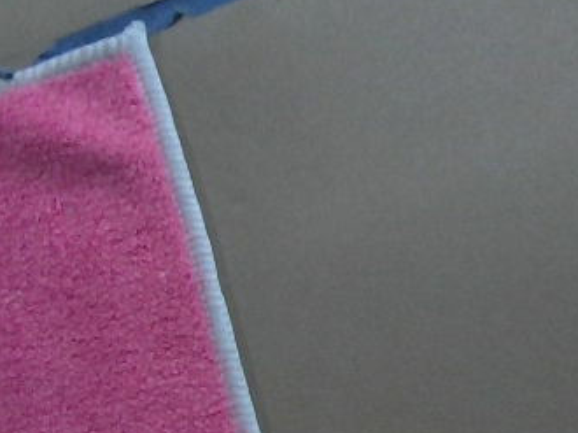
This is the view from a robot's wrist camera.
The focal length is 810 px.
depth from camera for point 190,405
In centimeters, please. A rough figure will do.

23 centimeters

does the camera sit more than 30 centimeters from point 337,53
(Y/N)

N

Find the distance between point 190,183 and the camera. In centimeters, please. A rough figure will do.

24 centimeters

